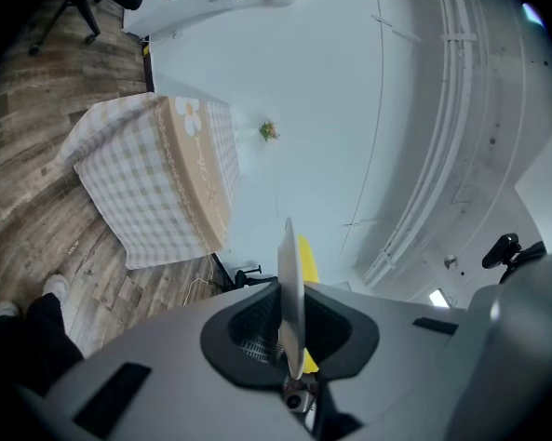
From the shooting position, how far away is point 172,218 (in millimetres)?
490

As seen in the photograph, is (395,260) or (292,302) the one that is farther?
(395,260)

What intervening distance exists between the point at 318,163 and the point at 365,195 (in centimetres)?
79.7

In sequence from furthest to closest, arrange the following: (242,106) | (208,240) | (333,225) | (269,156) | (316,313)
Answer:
1. (333,225)
2. (269,156)
3. (242,106)
4. (208,240)
5. (316,313)

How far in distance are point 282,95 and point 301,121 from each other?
0.813 ft

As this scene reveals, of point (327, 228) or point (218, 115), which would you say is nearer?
point (218, 115)

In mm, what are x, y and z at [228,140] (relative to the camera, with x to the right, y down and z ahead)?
(-318, -531, 829)

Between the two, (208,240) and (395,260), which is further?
(395,260)

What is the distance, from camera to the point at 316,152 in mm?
1127

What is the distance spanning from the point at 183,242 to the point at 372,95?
1753 mm

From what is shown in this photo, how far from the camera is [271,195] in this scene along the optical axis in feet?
4.47

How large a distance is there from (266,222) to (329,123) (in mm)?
1163

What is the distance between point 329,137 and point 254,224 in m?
1.17

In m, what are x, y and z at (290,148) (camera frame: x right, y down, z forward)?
(0.123, -0.607, 1.095)

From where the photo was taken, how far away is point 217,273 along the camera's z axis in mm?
2037

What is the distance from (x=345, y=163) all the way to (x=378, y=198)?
2.594 ft

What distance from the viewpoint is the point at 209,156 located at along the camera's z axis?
1.782 ft

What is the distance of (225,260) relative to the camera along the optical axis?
1999 mm

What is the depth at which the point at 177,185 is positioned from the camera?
408 mm

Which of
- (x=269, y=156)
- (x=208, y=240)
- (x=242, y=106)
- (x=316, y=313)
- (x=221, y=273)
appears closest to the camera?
(x=316, y=313)

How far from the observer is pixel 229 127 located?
84.5 centimetres

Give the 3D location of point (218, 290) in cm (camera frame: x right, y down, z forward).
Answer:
(-89.2, 108.9, 198.4)

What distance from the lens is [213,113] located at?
0.56 metres
